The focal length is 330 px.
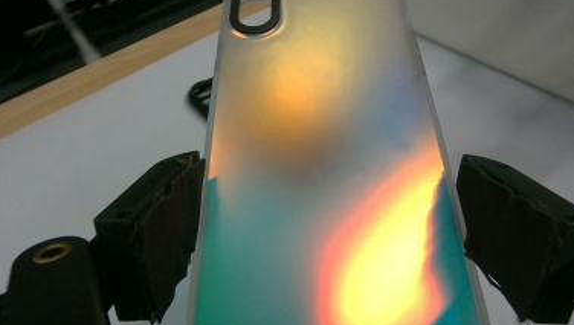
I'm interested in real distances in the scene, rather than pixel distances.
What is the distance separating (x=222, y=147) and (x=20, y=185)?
0.271 metres

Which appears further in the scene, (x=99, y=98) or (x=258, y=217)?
(x=99, y=98)

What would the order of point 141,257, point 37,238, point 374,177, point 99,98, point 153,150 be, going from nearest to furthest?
point 141,257 → point 374,177 → point 37,238 → point 153,150 → point 99,98

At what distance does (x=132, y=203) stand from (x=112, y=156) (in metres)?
0.247

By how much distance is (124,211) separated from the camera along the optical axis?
0.218 feet

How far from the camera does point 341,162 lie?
0.087 meters

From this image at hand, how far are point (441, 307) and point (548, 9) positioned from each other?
0.275 m

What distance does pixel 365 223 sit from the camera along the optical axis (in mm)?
80

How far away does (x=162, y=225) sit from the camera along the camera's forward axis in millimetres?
71

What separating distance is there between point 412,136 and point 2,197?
31.9cm

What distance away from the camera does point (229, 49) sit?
0.351 ft

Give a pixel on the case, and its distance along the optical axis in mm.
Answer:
(318, 131), 92 mm

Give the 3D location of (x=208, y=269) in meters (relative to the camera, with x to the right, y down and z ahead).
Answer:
(-0.018, 0.025, 0.078)

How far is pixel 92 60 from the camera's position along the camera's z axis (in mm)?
1496

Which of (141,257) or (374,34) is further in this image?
(374,34)

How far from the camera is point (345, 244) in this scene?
78mm

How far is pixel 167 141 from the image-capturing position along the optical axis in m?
0.291

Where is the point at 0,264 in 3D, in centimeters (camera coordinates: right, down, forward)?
(-19.6, 7.0, 23.2)
